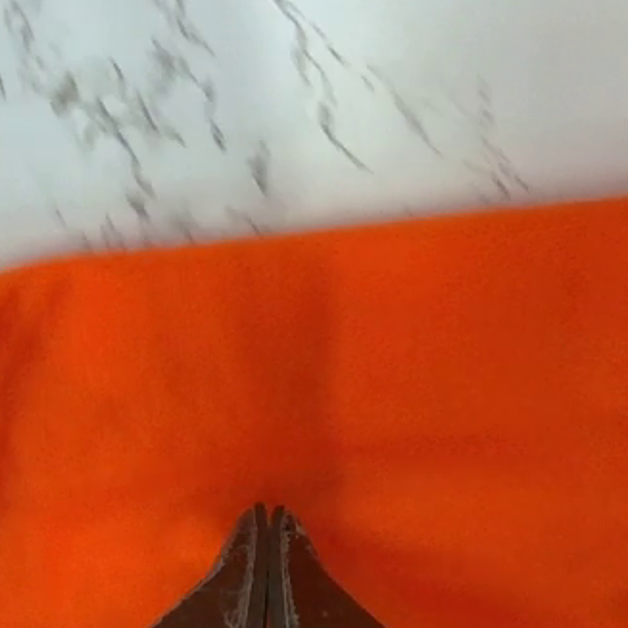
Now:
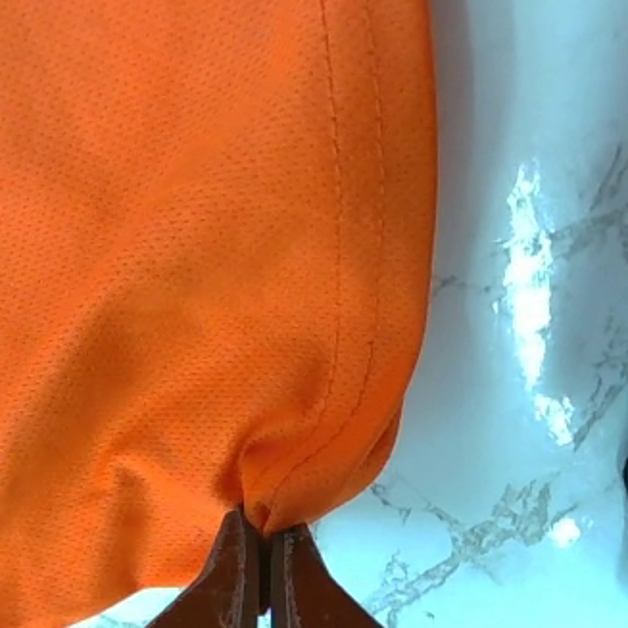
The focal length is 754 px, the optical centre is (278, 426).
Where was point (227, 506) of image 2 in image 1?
moved
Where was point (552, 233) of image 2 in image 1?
out of view
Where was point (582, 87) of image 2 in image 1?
out of view
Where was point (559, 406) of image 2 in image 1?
out of view
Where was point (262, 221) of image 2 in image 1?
out of view
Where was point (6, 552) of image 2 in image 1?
out of view
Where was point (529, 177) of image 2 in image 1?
out of view
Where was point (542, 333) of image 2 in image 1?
out of view
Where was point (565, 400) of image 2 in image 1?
out of view
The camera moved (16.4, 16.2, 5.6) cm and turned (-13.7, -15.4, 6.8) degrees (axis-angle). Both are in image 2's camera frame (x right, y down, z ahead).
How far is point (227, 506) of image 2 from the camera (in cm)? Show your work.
In image 1: it moved, so can't triangulate
Depth by eye ~ 14.9 cm
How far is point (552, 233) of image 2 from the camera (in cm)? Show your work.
In image 1: out of view, so can't triangulate
Depth by eye ~ 13.0 cm
